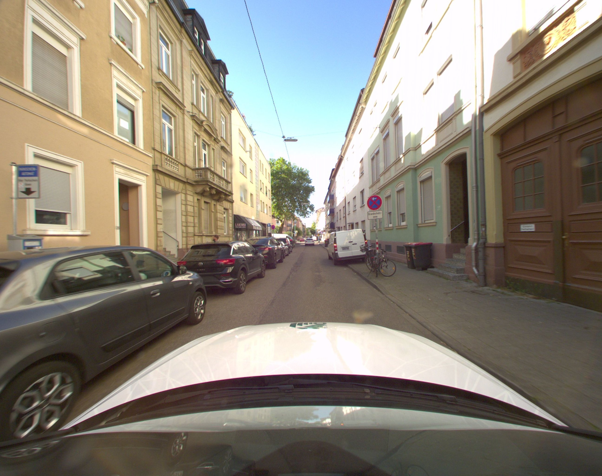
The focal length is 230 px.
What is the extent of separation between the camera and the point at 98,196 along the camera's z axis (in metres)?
7.23

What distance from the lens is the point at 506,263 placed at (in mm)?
5679

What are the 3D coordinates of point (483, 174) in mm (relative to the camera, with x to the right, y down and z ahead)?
(4788, -1643, 6063)

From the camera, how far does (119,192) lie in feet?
26.5

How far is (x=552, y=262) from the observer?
15.2 feet

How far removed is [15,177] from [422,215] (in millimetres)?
12640

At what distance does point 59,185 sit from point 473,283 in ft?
39.0

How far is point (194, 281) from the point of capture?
414cm

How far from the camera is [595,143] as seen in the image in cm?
391

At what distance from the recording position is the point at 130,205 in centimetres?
925

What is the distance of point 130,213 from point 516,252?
12.9 metres

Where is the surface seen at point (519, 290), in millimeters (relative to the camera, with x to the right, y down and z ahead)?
(4922, 1222, 5167)

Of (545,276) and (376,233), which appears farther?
(376,233)

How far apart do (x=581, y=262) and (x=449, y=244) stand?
3.84 m

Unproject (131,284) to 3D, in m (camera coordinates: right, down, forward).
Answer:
(-2.14, 0.59, 2.77)

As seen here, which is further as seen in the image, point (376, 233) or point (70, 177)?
point (376, 233)

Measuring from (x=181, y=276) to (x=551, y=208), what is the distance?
7249 millimetres

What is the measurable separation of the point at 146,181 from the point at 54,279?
352 inches

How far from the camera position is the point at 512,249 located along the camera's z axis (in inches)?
219

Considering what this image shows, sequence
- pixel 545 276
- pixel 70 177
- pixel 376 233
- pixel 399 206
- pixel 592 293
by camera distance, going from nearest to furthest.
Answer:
pixel 592 293 < pixel 545 276 < pixel 70 177 < pixel 399 206 < pixel 376 233

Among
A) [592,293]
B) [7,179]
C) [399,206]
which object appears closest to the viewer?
[592,293]

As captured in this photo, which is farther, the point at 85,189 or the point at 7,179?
the point at 85,189

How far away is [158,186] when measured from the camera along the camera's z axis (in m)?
10.1
